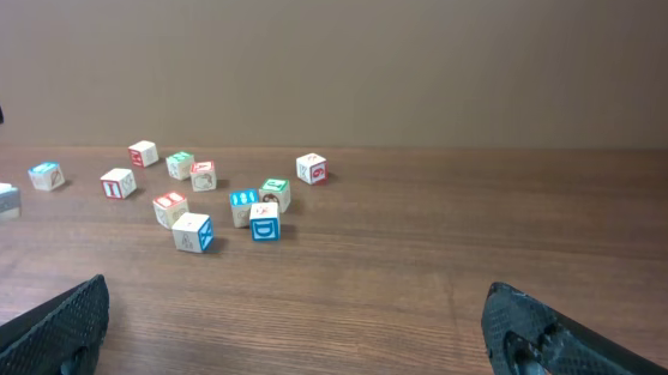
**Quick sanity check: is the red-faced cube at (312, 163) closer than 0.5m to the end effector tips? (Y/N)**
Y.

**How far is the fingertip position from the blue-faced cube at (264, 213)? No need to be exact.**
0.32m.

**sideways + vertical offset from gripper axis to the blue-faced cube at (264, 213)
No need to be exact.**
0.04m to the left, 0.15m down.

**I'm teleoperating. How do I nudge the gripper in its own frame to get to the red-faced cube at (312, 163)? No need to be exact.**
0.02m to the right, 0.15m down, 0.39m forward.

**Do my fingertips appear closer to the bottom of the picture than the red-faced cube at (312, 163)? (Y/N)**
Y.

